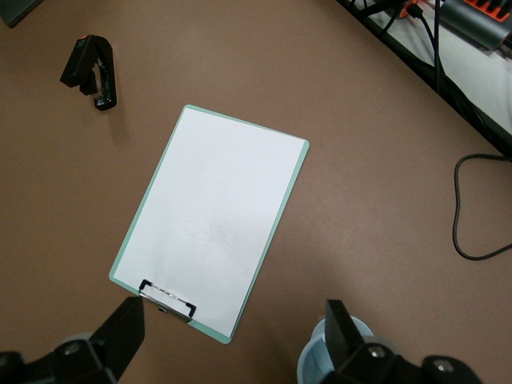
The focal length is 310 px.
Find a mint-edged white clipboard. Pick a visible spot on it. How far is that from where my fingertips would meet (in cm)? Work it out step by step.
Where the fingertips would meet: pixel (237, 306), depth ~ 16.4 cm
Mint-edged white clipboard: pixel (203, 227), depth ~ 46.3 cm
Forward = object depth - fingertip depth = 46.3 - 16.4 = 29.9 cm
Right of the fingertips ~ -7.0 cm
Down from the fingertips ~ -0.9 cm
Distance = sqrt(forward**2 + right**2 + down**2) = sqrt(29.9**2 + (-7.0)**2 + (-0.9)**2) = 30.7 cm
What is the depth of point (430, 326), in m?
0.37
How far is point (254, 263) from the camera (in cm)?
43.4
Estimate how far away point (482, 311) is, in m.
0.36
